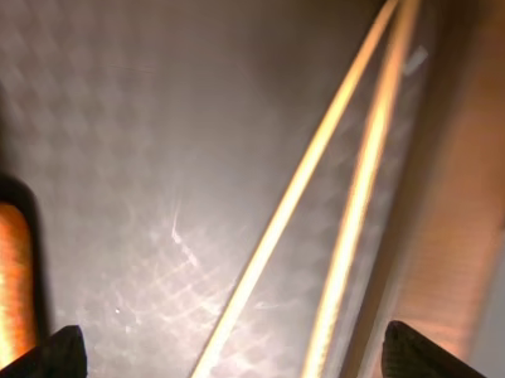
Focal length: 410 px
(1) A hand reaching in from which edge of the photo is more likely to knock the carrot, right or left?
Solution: left
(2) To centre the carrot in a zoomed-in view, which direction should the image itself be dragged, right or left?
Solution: right
